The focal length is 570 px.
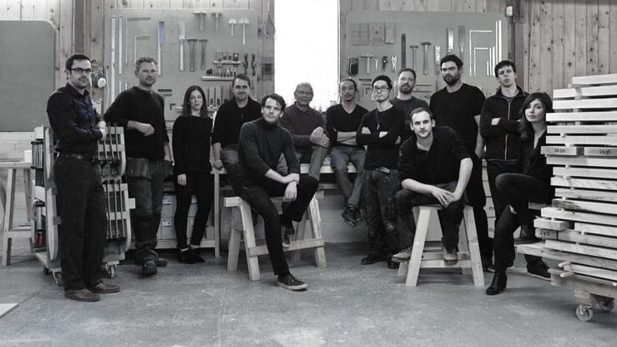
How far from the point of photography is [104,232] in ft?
10.9

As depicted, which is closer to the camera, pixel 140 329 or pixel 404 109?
pixel 140 329

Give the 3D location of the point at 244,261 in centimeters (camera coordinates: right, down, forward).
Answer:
(-50, 68, 443)

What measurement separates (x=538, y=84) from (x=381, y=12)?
1.84 m

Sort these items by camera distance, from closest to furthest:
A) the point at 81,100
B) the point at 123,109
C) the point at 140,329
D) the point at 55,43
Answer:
the point at 140,329 → the point at 81,100 → the point at 123,109 → the point at 55,43

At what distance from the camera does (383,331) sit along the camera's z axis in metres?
2.59

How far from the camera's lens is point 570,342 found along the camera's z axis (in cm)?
242

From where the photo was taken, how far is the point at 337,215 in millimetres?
5320

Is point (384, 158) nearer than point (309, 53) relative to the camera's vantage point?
Yes

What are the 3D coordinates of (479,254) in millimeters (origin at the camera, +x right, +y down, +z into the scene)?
(1086, 513, 3610)

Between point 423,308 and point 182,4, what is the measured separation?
401cm

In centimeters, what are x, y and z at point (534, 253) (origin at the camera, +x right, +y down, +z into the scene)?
(118, 42, 296)

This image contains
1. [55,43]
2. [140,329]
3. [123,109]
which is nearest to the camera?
[140,329]

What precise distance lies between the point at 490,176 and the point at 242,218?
5.65 feet

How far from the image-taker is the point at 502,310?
116 inches

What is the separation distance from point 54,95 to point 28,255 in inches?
88.8

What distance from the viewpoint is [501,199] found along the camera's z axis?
11.5ft

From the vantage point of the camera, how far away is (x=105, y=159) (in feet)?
11.9

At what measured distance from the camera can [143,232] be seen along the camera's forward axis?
4.10 m

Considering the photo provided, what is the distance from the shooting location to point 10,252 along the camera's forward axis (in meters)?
4.46

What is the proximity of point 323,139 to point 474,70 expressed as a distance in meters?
2.22

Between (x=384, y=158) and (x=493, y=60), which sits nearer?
(x=384, y=158)

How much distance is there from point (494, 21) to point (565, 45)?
0.84 meters
